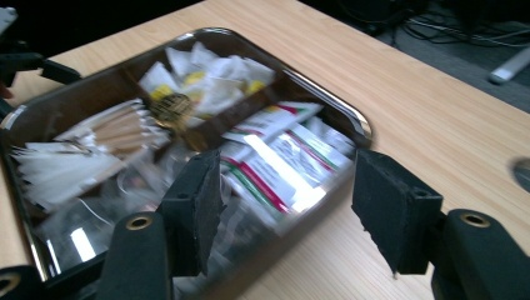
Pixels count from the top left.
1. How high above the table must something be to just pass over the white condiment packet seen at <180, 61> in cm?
5.6 centimeters.
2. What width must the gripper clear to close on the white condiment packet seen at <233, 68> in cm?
2.5 centimeters.
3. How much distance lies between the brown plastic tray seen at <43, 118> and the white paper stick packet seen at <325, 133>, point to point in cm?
27.3 centimeters.
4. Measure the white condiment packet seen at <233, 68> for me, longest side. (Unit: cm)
4.3 centimeters.
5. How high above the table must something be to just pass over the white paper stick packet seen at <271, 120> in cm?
5.5 centimeters.
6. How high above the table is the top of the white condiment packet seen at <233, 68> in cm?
5.7 centimeters.
